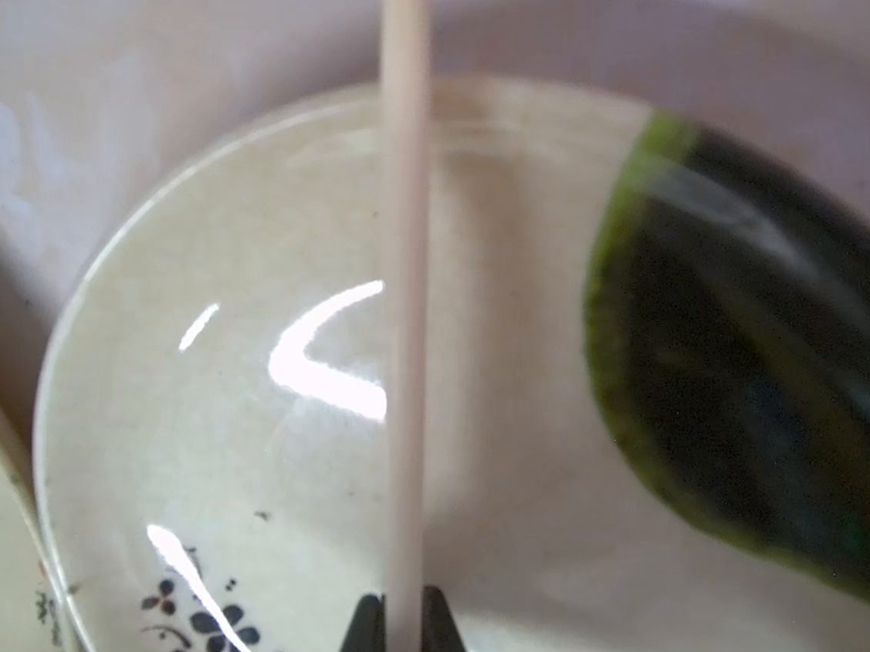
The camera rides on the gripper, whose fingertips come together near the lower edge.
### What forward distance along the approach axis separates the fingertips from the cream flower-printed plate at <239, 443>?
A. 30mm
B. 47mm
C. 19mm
C. 19mm

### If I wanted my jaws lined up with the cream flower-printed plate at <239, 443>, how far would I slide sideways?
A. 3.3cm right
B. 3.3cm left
B. 3.3cm left

